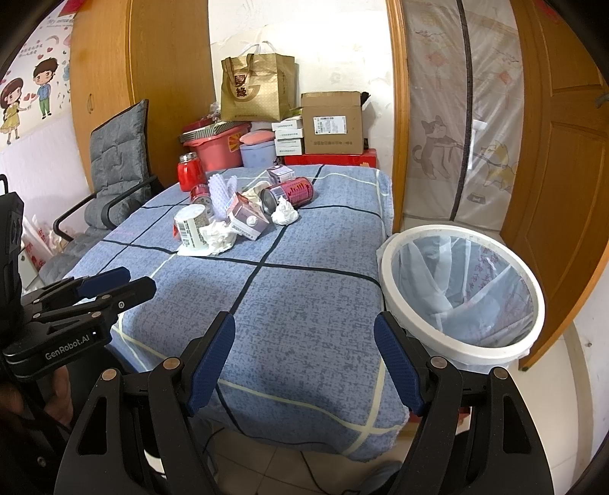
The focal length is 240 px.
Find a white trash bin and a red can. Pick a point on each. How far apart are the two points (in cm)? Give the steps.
White trash bin: at (453, 286), depth ≈ 36.1 cm
Red can: at (299, 191), depth ≈ 39.7 cm
Gap across the image ≈ 32.6 cm
Depth gap = 39.7 − 36.1 = 3.6 cm
Distance = √(gap across the image² + depth gap²) = √(32.6² + 3.6²) = 32.8 cm
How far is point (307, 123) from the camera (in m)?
0.84
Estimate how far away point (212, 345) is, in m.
0.09
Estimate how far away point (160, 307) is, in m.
0.24
